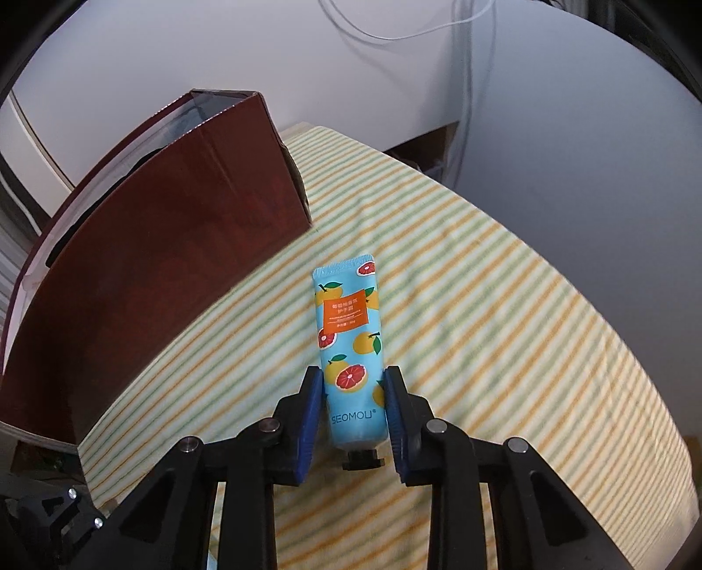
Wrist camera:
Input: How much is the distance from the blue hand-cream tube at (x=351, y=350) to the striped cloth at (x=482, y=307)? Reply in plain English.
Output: About 7.3cm, straight-line.
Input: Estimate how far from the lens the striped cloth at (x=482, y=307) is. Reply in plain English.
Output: Estimated at 13.2cm.
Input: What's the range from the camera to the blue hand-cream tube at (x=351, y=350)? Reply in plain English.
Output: It's roughly 11.9cm from the lens.
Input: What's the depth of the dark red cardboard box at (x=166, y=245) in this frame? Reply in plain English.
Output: 10.7cm, roughly.
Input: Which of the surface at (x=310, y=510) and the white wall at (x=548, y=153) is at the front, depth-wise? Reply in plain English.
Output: The surface at (x=310, y=510) is in front.
